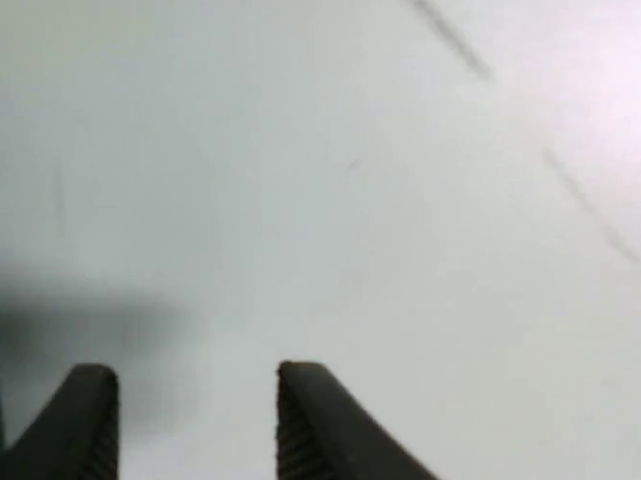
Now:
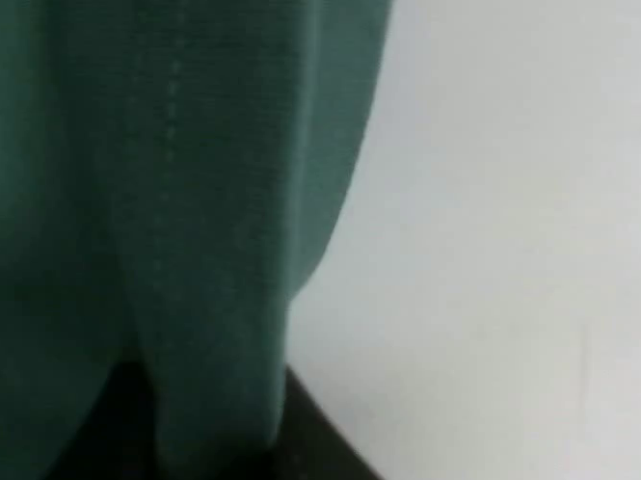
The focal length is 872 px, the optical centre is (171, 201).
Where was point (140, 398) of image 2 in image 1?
on the gripper
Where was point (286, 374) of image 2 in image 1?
on the gripper
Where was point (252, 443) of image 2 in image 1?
on the gripper
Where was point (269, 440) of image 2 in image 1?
on the gripper
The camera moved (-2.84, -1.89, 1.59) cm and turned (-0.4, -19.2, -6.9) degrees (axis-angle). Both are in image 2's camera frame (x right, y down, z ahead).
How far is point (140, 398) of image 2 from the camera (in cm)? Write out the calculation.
Match in image 1: it moves with the camera, so can't triangulate
Depth by eye ~ 10.3 cm
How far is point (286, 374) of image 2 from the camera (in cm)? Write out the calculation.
Match in image 1: it moves with the camera, so can't triangulate
Depth by eye ~ 11.0 cm
